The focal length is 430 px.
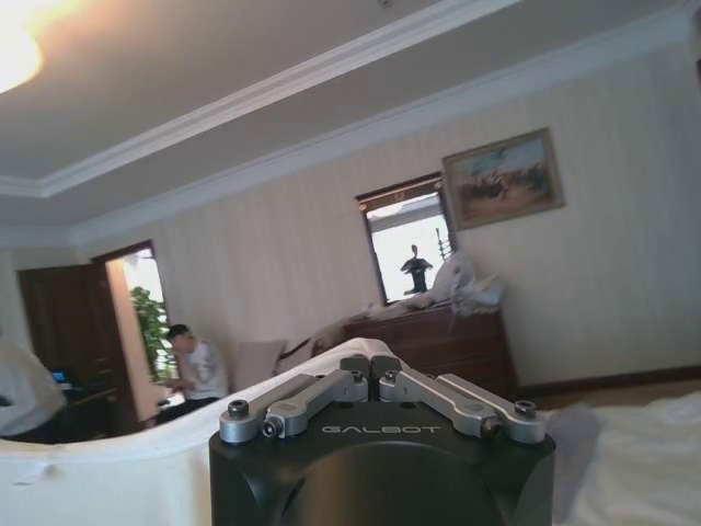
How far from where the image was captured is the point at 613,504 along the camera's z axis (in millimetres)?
960

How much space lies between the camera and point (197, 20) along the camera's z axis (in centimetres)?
205.4

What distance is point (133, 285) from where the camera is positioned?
4.891 meters

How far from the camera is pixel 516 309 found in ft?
10.875

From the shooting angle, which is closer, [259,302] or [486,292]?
[486,292]

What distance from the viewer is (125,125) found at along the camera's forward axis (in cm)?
292.3

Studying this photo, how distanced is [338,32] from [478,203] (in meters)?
1.648

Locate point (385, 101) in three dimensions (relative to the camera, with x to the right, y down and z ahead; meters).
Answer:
(0.297, -1.261, 3.283)

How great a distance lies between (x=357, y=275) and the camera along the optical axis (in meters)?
3.742

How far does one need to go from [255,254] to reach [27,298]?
2254 millimetres

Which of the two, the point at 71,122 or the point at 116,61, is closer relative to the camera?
the point at 116,61

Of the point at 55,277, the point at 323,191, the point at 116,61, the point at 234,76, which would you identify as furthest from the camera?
the point at 55,277

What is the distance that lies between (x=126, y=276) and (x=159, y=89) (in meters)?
2.925

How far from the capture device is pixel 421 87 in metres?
3.184

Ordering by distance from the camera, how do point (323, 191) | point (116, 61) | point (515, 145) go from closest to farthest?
point (116, 61), point (515, 145), point (323, 191)

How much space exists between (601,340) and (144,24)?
11.381ft

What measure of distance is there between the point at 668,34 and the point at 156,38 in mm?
3243

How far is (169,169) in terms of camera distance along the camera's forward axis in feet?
11.951

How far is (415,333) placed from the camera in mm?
3108

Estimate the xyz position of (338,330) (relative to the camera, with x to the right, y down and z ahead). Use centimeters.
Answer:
(-5.4, 49.0, 326.9)

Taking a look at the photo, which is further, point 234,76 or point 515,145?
point 515,145

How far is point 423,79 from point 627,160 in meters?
1.548

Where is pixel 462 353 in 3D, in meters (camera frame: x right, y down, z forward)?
(0.817, 0.614, 3.007)
